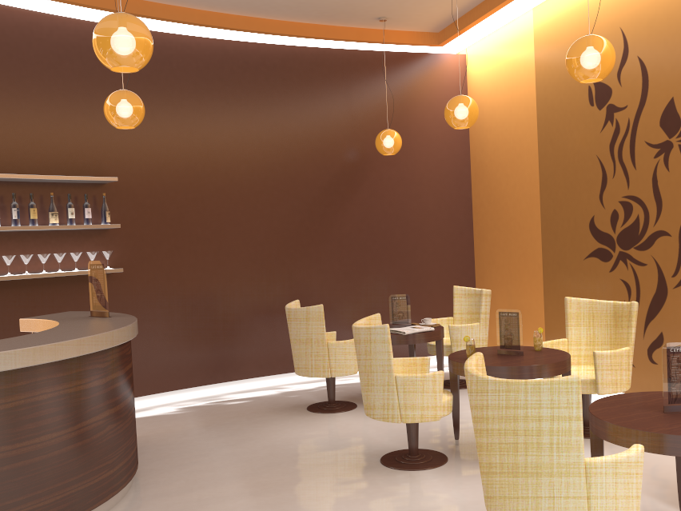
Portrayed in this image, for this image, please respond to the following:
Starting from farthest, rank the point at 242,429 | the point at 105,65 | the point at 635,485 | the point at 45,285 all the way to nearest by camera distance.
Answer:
the point at 45,285
the point at 242,429
the point at 105,65
the point at 635,485

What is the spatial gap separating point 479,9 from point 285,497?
5.46 m

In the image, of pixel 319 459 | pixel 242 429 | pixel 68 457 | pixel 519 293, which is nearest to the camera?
pixel 68 457

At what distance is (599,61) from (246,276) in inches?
181

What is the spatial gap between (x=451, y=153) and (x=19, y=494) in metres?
6.41

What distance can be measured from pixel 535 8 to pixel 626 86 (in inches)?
68.0

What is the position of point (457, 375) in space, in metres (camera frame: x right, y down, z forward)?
(0.87, 0.89, 5.26)

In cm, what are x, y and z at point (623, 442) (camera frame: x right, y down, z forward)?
(128, 84, 317)

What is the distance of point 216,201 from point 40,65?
6.96 feet

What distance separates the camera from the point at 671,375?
3.37m

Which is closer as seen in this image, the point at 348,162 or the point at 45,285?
the point at 45,285

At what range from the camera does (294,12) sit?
296 inches

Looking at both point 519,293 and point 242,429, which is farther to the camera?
point 519,293

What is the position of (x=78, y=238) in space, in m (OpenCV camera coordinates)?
(-2.49, -0.16, 6.77)

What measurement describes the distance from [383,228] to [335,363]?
255cm

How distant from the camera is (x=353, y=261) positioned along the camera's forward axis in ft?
27.4

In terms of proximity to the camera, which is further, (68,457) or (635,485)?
(68,457)

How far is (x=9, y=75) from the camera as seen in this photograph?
20.9ft

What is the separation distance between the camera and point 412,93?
859 centimetres

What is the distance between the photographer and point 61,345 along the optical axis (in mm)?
3868

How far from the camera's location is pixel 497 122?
815 cm

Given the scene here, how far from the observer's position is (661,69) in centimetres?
564

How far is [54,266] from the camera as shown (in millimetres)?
6612
